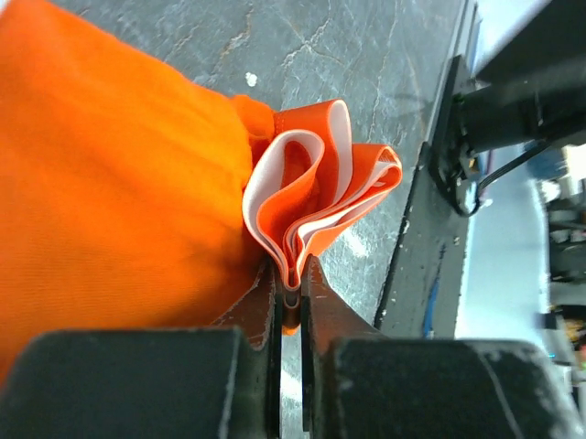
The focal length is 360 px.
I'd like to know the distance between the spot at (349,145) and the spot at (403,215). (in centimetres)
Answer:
14.1 cm
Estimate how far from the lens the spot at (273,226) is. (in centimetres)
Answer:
12.6 cm
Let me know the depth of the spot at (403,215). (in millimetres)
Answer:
270 mm
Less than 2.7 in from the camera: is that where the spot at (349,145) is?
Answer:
no
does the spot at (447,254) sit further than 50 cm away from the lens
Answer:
no
